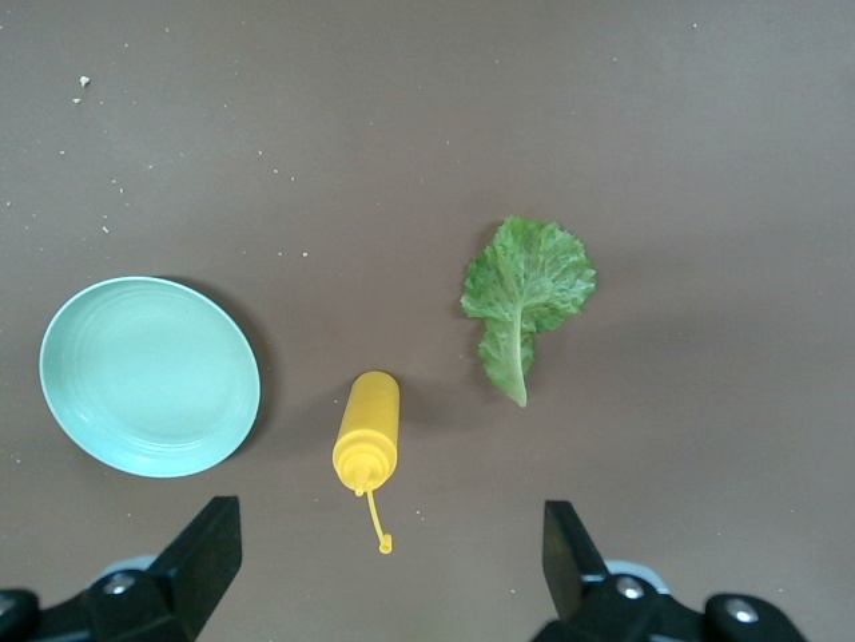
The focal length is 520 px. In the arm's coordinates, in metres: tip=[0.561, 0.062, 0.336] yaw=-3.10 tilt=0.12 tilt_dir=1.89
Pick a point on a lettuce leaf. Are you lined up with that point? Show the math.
Lettuce leaf: at (532, 280)
Spot straight below the gripper: (404, 306)
Error right in the image ≈ 0.117 m
Error up in the image ≈ 0.025 m
Image right, in the arm's axes = (cos(yaw), sin(yaw)) = (cos(-3.10), sin(-3.10)) = (-0.999, -0.042)
Image up, in the arm's axes = (-sin(yaw), cos(yaw)) = (0.042, -0.999)
Move = error right · image right + error up · image up = 0.117 · (-0.999, -0.042) + 0.025 · (0.042, -0.999) = (-0.116, -0.030) m
Goal = tip + move = (0.561, 0.062) + (-0.116, -0.030) = (0.445, 0.032) m
Length of the move = √((-0.116)² + (-0.030)²) = 0.120 m
Lined up (within 0.02 m)? 0.120 ≥ 0.02, so no
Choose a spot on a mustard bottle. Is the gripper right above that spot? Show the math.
Mustard bottle: at (366, 444)
Spot straight below the gripper: (404, 306)
Error right in the image ≈ -0.028 m
Error up in the image ≈ -0.070 m
Image right, in the arm's axes = (cos(yaw), sin(yaw)) = (cos(-3.10), sin(-3.10)) = (-0.999, -0.042)
Image up, in the arm's axes = (-sin(yaw), cos(yaw)) = (0.042, -0.999)
Move = error right · image right + error up · image up = -0.028 · (-0.999, -0.042) + (-0.070) · (0.042, -0.999) = (0.025, 0.071) m
Goal = tip + move = (0.561, 0.062) + (0.025, 0.071) = (0.586, 0.133) m
Length of the move = √(0.025² + 0.071²) = 0.075 m
Lined up (within 0.02 m)? 0.075 ≥ 0.02, so no
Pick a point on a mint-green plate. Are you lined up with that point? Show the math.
Mint-green plate: at (152, 387)
Spot straight below the gripper: (404, 306)
Error right in the image ≈ -0.245 m
Error up in the image ≈ -0.074 m
Image right, in the arm's axes = (cos(yaw), sin(yaw)) = (cos(-3.10), sin(-3.10)) = (-0.999, -0.042)
Image up, in the arm's axes = (-sin(yaw), cos(yaw)) = (0.042, -0.999)
Move = error right · image right + error up · image up = -0.245 · (-0.999, -0.042) + (-0.074) · (0.042, -0.999) = (0.242, 0.084) m
Goal = tip + move = (0.561, 0.062) + (0.242, 0.084) = (0.803, 0.146) m
Length of the move = √(0.242² + 0.084²) = 0.256 m
Lined up (within 0.02 m)? 0.256 ≥ 0.02, so no
